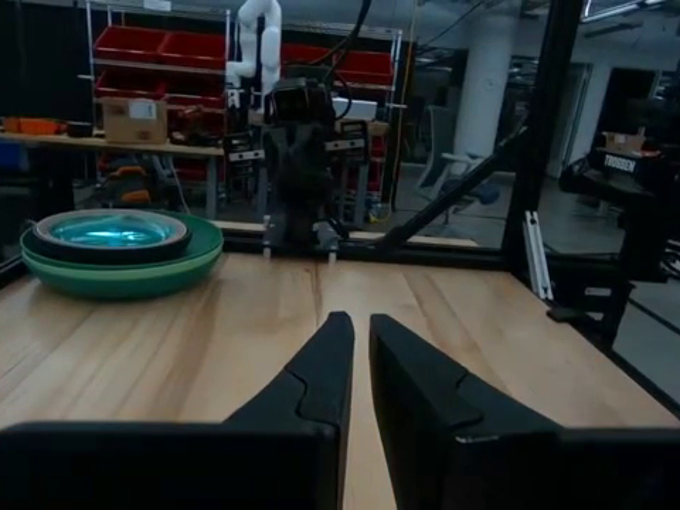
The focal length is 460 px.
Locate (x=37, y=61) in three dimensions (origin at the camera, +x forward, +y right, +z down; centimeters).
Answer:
(365.7, -247.3, -158.0)

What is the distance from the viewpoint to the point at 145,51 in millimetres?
3655

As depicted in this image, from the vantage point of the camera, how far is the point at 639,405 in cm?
44.1

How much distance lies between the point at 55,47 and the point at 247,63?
2.301m

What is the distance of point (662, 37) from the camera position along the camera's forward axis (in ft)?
14.681

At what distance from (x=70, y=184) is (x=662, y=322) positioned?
3914mm

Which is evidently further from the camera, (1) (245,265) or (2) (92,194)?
(2) (92,194)

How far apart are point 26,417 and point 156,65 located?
3.894 metres

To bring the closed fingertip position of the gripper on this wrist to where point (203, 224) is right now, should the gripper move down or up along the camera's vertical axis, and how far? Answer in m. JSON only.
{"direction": "up", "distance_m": 0.066}

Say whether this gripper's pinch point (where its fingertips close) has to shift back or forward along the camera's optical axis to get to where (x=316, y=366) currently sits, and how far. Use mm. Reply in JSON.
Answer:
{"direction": "back", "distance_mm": 34}

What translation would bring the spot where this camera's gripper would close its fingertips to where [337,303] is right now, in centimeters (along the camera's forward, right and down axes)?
(48.4, -1.0, 4.3)

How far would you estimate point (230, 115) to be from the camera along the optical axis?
8.941ft

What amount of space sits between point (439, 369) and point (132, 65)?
4.260m

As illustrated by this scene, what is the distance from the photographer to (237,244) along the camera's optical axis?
75.2 centimetres

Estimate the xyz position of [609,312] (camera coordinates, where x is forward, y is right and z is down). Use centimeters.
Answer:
(81.7, 47.5, 10.1)

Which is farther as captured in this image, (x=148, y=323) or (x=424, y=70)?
(x=424, y=70)

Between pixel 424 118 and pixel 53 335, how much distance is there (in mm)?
4548

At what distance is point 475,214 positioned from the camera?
3624 millimetres

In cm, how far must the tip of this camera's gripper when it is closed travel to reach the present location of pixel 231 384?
32.7

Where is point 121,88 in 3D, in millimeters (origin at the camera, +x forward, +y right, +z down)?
(3746, -1818, -1381)

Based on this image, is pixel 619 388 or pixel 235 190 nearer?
pixel 619 388

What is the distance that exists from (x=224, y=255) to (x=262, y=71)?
1.984 metres

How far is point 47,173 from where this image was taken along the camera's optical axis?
284.6cm

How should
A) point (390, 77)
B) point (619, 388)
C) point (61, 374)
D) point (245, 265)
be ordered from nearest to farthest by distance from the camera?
point (61, 374)
point (619, 388)
point (245, 265)
point (390, 77)

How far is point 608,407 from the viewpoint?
43.3 cm

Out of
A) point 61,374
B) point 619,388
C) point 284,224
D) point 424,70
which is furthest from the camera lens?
point 424,70

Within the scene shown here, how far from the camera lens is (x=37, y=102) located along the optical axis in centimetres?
367.6
